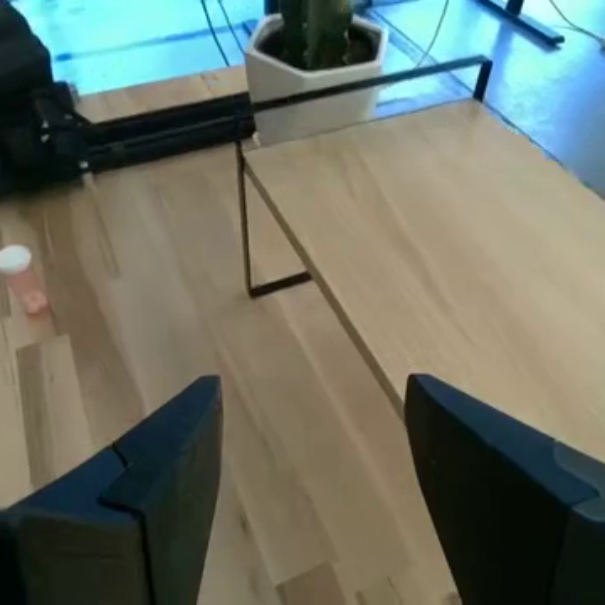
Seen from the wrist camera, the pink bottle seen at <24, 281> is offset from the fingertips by 21.8 centimetres to the left.
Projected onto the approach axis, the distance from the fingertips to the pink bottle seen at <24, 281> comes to 33.5 centimetres.
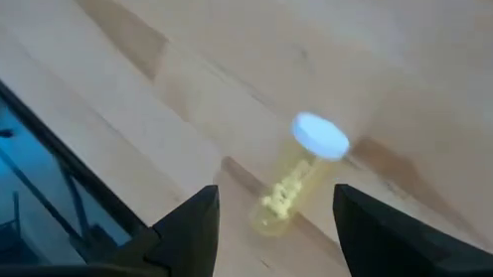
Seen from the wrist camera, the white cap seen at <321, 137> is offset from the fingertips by 2.2 centimetres to the right.
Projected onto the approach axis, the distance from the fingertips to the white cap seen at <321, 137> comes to 4.8 centimetres.
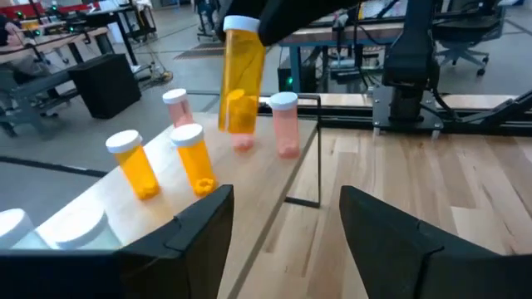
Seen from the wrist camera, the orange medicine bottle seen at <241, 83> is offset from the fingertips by 2.6 centimetres to the left.
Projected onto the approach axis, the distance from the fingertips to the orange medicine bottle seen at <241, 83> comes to 6.5 centimetres.
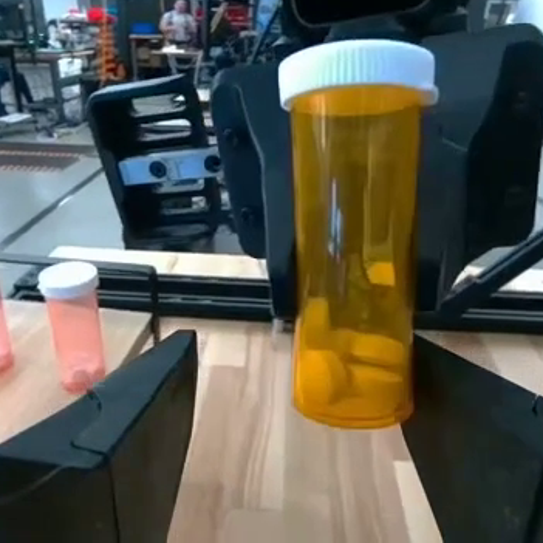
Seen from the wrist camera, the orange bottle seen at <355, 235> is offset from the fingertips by 0.7 centimetres to the right.
